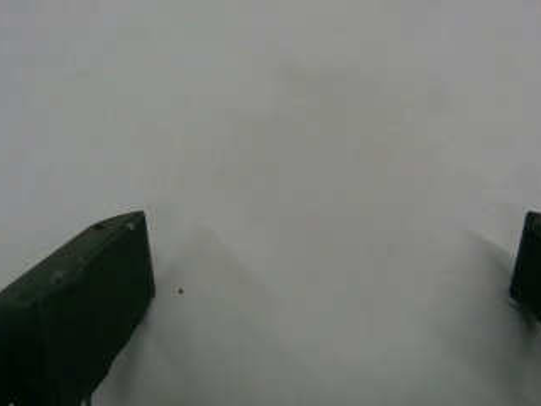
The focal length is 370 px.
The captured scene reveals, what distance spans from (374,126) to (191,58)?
7.0 cm

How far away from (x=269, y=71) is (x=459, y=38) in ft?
0.234

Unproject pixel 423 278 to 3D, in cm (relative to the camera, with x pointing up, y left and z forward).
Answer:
(-2.0, -4.1, 9.4)

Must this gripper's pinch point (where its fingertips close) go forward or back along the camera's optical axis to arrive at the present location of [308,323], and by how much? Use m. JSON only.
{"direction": "back", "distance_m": 0.019}

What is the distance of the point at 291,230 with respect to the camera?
10.3cm

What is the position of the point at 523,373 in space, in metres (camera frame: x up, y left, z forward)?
(-0.041, -0.060, 0.083)

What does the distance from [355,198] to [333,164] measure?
13mm

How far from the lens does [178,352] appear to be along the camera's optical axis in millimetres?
92

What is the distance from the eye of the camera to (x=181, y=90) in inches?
5.06

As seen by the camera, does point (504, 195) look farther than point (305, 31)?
No

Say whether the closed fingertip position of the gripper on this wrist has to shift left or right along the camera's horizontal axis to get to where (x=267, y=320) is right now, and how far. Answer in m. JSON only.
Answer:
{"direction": "left", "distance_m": 0.018}

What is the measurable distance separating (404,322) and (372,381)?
16 millimetres

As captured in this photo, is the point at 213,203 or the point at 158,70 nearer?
the point at 213,203

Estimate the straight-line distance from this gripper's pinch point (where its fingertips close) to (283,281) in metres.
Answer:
0.025

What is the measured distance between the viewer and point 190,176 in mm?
113

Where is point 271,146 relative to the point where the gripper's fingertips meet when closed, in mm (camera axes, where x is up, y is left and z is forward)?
(24, 17, 4)

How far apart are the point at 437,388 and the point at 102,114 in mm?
127

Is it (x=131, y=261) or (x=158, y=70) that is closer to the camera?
(x=131, y=261)

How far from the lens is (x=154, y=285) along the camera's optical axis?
99 millimetres

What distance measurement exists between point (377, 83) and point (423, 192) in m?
0.043

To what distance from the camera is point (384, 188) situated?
0.106 metres

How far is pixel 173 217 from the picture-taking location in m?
0.108

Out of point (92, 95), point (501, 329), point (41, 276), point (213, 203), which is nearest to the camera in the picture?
point (41, 276)

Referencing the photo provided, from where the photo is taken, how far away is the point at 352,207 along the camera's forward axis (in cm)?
10.5

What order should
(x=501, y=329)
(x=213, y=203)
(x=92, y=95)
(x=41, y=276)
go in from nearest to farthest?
(x=41, y=276) → (x=501, y=329) → (x=213, y=203) → (x=92, y=95)

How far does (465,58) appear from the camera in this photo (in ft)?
0.411

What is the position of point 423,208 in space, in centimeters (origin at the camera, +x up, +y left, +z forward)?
(-0.2, -4.4, 10.3)
